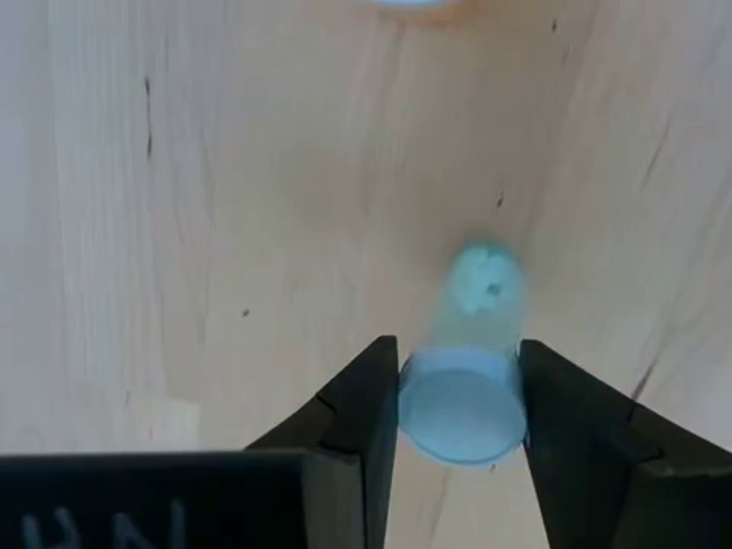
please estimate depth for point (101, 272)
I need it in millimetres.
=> Around 164 millimetres.
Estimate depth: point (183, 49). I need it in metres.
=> About 0.135 metres from the camera.
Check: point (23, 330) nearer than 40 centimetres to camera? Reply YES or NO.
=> YES
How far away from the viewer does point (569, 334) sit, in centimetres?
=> It's roughly 14.8 centimetres from the lens.
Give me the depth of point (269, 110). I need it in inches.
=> Roughly 5.4 inches from the viewpoint.
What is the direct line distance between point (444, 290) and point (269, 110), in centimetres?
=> Roughly 6.9 centimetres.
